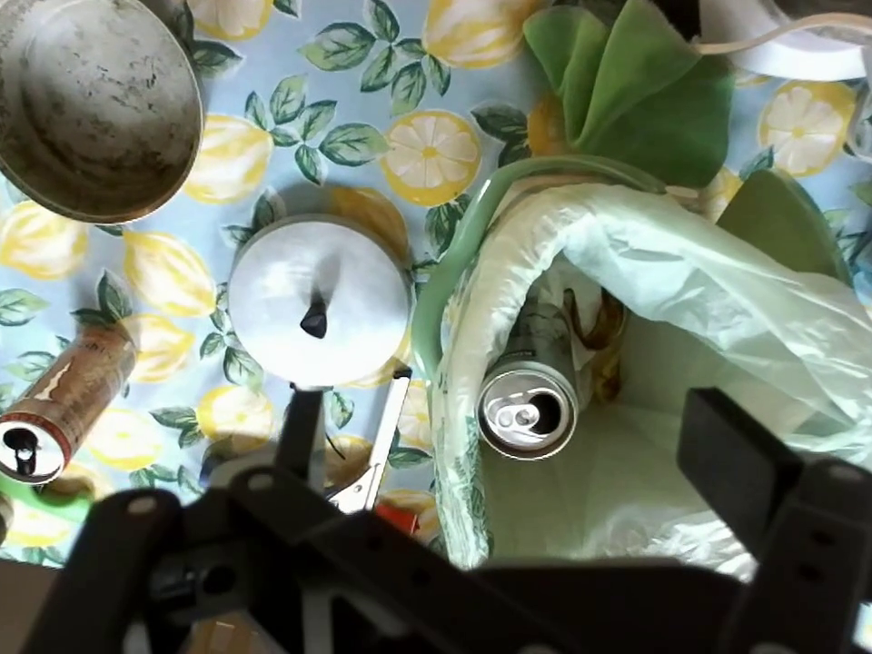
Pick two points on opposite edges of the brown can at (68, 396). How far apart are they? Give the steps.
True size ≈ 17.1 cm
Opposite edges: (6, 475), (132, 316)
Size in pixels = √((132 - 6)² + (475 - 316)²) = 203 px
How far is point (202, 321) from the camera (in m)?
0.589
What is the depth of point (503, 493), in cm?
48.4
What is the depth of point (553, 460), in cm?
51.2
